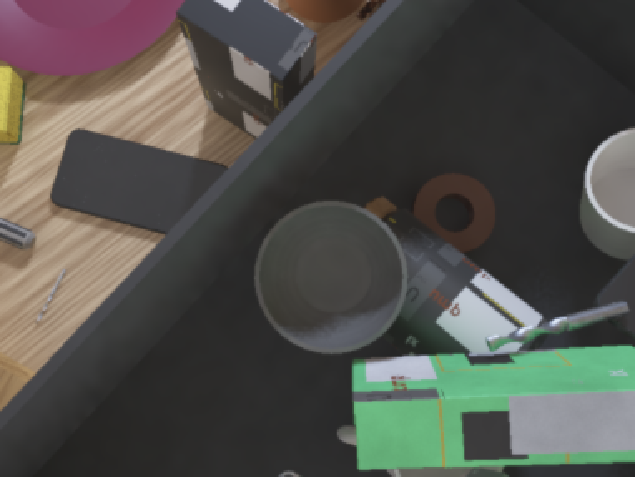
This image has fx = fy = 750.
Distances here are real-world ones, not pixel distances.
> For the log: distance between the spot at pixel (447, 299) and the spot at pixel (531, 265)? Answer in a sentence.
They're about 161mm apart.
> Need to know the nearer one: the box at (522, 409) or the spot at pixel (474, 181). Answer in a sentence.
The closer one is the box at (522, 409).
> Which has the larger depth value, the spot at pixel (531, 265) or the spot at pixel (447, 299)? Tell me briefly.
The spot at pixel (531, 265), I'd say.
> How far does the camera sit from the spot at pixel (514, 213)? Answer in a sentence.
The spot at pixel (514, 213) sits about 638mm away.
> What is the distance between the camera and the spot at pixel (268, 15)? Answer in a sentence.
It's 463mm away.
